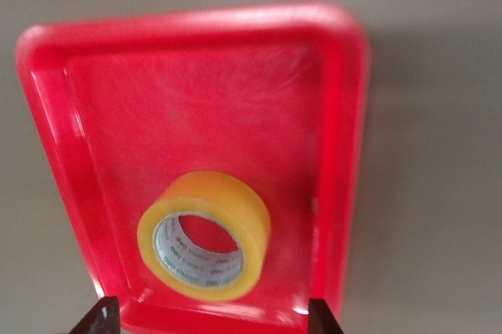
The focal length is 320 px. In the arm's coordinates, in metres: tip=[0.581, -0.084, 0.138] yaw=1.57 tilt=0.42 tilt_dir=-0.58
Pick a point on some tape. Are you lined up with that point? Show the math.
Tape: at (202, 274)
Going straight down, the gripper lands at: (261, 186)
Error right in the picture ≈ -0.051 m
Error up in the picture ≈ -0.085 m
Picture right, in the arm's axes = (cos(yaw), sin(yaw)) = (cos(1.57), sin(1.57)) = (0.001, 1.000)
Picture up, in the arm's axes = (-sin(yaw), cos(yaw)) = (-1.000, 0.001)
Move = error right × picture right + error up × picture up = -0.051 × (0.001, 1.000) + (-0.085) × (-1.000, 0.001) = (0.085, -0.051) m
Goal = tip + move = (0.581, -0.084) + (0.085, -0.051) = (0.666, -0.135) m
Length of the move = √(0.085² + (-0.051)²) = 0.099 m
Lined up (within 0.02 m)? 0.099 ≥ 0.02, so no
